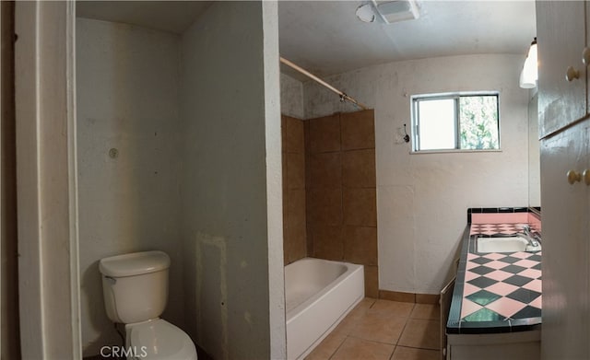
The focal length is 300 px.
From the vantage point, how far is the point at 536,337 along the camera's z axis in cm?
100

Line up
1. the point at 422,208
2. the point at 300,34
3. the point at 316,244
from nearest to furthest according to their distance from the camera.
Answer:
the point at 300,34, the point at 422,208, the point at 316,244

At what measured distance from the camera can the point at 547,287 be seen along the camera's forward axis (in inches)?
33.6

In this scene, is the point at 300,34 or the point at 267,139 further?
the point at 300,34

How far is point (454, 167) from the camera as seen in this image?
2826mm

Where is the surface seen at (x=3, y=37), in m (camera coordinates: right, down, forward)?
(-0.30, -0.15, 0.31)

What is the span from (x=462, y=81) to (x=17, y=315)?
10.8 ft

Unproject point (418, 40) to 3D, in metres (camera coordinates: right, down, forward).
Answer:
(1.03, -1.17, 2.50)

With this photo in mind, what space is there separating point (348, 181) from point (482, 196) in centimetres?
124

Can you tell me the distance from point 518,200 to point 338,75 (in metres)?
2.10

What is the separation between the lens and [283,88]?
320cm

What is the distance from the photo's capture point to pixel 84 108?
188cm

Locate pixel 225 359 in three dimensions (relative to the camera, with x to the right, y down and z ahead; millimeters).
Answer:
(-396, 1023, 1704)

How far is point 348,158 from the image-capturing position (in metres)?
3.21

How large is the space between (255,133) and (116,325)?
157 centimetres

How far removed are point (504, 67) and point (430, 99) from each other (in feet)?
2.16

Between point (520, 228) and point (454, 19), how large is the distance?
173cm

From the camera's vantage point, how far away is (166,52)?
213 cm

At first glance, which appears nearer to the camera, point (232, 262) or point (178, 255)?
point (232, 262)

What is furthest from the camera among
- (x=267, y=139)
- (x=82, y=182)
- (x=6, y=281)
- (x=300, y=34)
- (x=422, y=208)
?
(x=422, y=208)

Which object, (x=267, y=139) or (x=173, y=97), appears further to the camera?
(x=173, y=97)

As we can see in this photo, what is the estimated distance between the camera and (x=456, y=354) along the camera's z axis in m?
1.04

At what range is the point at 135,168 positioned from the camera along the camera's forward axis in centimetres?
204
